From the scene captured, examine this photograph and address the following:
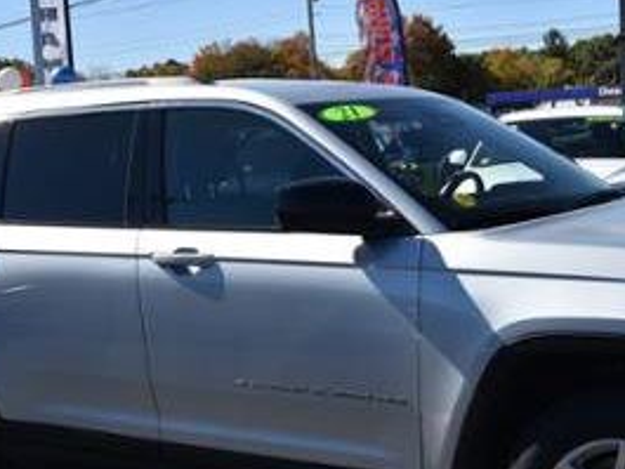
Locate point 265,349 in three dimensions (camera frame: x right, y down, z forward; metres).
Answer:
(-0.16, 0.40, 4.61)

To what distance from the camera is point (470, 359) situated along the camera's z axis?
4178 mm

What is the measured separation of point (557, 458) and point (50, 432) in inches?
85.0

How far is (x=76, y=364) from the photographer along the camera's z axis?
16.9 ft

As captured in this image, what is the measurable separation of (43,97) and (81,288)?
0.93m

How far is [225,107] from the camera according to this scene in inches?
197

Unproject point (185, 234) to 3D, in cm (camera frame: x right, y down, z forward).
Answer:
(-46, 0, 489)

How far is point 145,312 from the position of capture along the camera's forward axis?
492 cm

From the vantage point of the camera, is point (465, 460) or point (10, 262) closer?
point (465, 460)

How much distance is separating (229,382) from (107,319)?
605 mm

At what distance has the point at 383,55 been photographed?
25417 millimetres

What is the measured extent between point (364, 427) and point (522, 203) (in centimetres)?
100

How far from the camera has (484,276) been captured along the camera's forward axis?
166 inches

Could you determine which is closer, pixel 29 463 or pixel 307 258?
pixel 307 258

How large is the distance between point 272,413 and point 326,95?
1.25 m

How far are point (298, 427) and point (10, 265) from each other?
1471mm

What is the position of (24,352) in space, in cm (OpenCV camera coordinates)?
(-114, 47, 532)

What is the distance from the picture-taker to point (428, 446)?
14.2 ft

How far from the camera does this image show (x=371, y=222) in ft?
14.4

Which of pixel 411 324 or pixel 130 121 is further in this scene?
pixel 130 121

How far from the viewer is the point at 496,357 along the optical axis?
4133 mm
